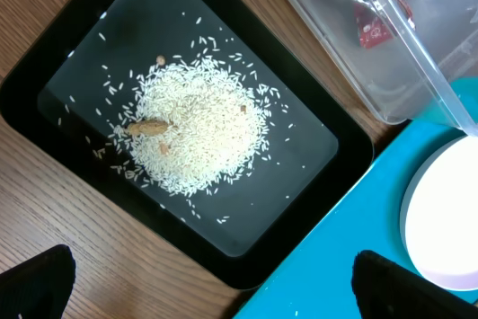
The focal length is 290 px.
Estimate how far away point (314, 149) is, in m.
0.293
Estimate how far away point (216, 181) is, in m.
0.285
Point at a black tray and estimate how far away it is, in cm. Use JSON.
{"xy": [241, 248], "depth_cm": 30.5}
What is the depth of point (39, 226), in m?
0.273
